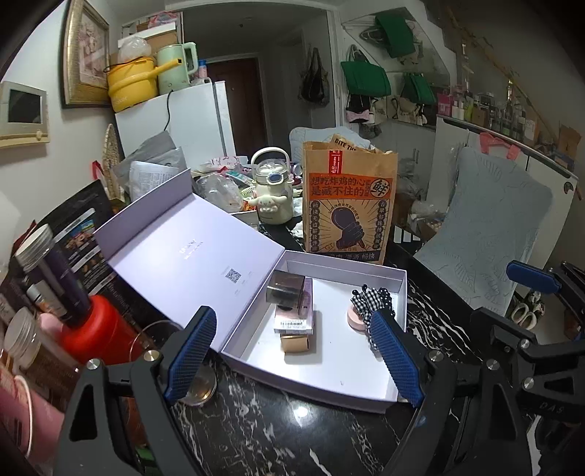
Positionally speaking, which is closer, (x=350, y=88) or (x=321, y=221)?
(x=321, y=221)

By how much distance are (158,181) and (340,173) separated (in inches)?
15.95

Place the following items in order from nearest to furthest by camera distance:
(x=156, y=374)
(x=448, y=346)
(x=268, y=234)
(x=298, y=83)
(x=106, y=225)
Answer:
(x=156, y=374) → (x=106, y=225) → (x=448, y=346) → (x=268, y=234) → (x=298, y=83)

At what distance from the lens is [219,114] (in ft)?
2.714

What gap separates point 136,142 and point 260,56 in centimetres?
337.7

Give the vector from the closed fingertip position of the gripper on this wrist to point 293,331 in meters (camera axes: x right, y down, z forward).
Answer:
(0.002, 0.072, 0.141)

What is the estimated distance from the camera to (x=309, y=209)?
358 millimetres

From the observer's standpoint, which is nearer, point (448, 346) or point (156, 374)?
point (156, 374)

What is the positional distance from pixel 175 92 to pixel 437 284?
3.611 feet

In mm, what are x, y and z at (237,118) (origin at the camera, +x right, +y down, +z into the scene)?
(-920, -2174, 3260)

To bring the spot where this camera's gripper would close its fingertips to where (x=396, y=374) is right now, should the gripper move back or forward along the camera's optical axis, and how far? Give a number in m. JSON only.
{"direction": "back", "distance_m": 0.053}

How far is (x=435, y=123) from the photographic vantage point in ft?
5.953

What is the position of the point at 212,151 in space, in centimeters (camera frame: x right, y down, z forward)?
(-35.5, -43.2, 89.5)

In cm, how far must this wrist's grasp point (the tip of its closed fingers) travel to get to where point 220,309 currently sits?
19.4

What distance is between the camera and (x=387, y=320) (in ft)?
0.323

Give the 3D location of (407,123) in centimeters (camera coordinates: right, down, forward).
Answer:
(117.6, -125.9, 180.7)

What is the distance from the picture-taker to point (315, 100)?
184.1 cm

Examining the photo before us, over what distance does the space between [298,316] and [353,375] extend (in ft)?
0.378

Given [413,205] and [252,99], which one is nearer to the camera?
[413,205]

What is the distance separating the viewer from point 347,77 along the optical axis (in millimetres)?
1409

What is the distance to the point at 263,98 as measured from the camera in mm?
3167

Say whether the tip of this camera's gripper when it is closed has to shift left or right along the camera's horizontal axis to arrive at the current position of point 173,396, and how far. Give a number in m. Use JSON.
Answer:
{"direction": "left", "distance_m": 0.041}

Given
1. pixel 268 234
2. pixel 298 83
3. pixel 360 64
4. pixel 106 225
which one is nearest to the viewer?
pixel 106 225

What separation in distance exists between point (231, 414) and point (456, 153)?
1.805 metres

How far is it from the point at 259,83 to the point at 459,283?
390.1cm

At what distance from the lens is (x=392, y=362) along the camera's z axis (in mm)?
84

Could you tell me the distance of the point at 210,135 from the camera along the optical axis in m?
0.858
